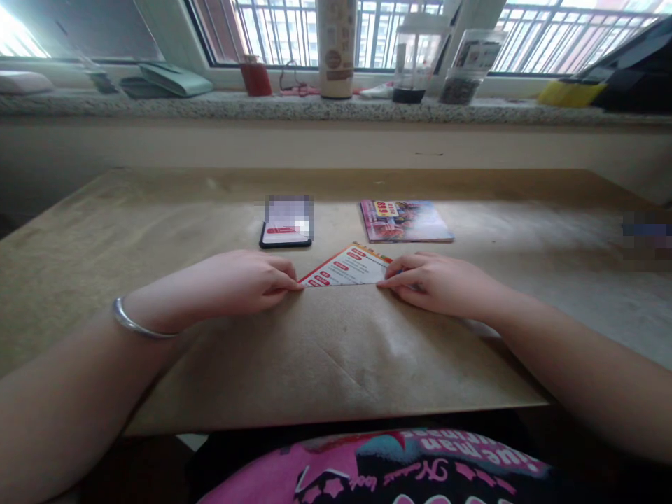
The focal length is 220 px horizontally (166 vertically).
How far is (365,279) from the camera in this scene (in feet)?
0.993

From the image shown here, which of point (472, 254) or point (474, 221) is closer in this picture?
point (472, 254)

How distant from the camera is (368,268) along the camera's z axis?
316 millimetres

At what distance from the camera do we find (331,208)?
1.381 ft

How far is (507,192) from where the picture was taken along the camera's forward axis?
0.476 m

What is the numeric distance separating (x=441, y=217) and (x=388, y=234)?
12.3cm

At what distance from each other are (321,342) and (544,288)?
302 millimetres

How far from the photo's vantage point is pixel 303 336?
9.64 inches

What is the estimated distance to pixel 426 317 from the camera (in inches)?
10.43

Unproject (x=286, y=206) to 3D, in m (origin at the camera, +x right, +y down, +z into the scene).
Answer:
(-0.090, -0.110, 0.416)

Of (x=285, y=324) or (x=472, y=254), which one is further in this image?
(x=472, y=254)

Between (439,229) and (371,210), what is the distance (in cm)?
12.7

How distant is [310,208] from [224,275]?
258mm

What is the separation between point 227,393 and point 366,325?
15.4cm

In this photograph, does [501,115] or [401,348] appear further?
[501,115]

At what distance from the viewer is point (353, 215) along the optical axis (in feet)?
1.327

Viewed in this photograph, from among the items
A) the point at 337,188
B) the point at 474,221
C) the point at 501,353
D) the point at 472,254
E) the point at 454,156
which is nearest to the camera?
the point at 501,353

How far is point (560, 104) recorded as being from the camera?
429mm

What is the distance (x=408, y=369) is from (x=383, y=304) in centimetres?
9.1

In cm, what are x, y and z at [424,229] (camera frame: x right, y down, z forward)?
(15.1, -5.2, 37.7)

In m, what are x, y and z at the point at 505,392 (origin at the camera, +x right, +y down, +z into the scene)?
(0.159, 0.176, 0.203)

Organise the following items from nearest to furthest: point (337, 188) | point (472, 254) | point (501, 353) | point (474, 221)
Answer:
point (501, 353) < point (472, 254) < point (474, 221) < point (337, 188)

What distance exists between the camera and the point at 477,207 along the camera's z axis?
433 mm
